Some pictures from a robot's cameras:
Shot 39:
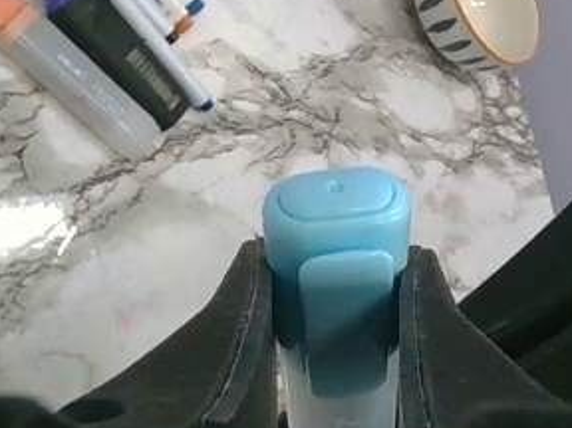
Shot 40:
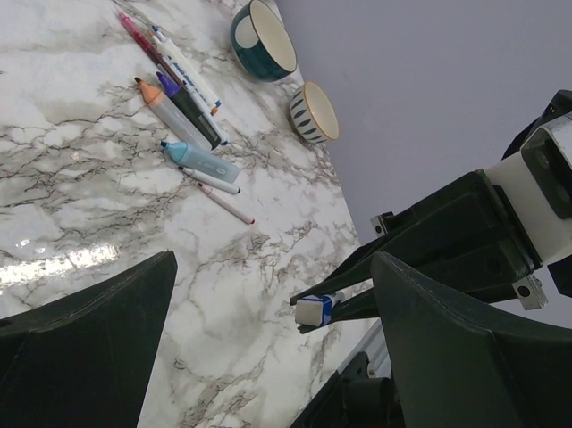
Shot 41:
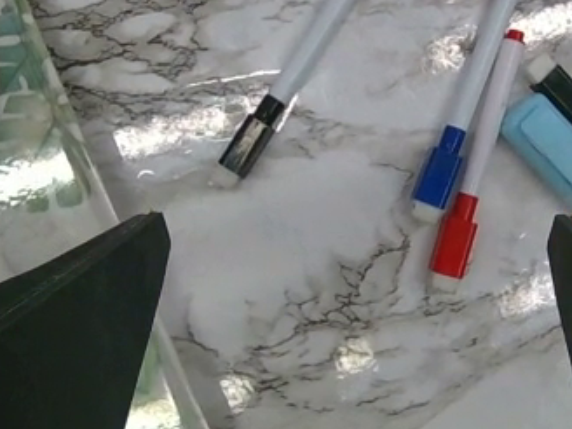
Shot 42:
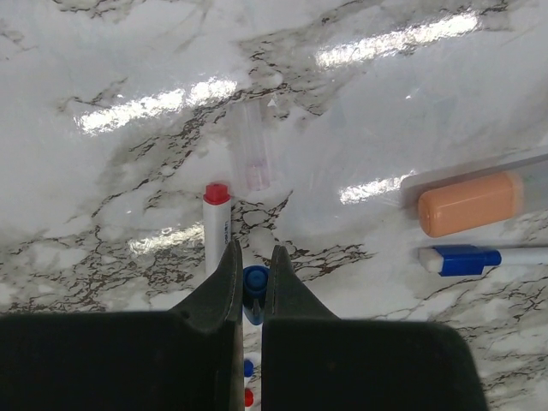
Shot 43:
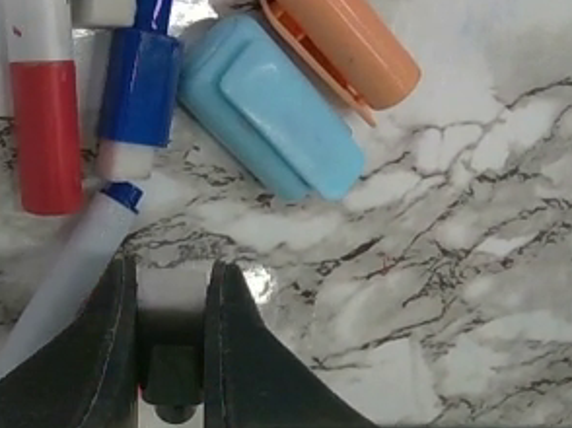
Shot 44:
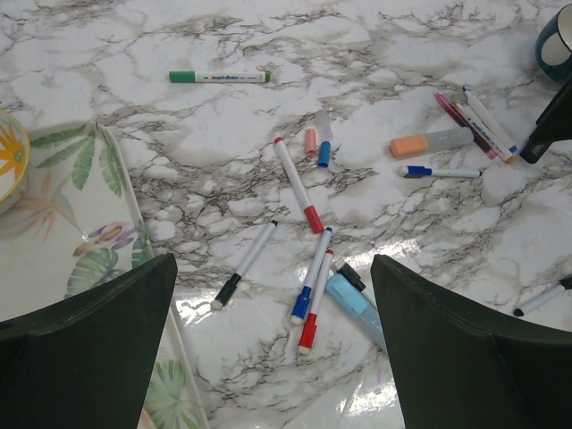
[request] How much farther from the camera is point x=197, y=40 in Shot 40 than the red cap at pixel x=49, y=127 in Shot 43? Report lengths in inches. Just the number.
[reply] 12.6
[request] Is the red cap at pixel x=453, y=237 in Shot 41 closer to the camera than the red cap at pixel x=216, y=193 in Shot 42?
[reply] No
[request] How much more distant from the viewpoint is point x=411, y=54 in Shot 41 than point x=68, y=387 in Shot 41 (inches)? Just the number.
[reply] 6.4
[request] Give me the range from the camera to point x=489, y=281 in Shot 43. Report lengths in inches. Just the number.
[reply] 9.0
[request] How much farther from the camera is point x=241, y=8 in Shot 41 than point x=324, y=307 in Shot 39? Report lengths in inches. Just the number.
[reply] 6.5
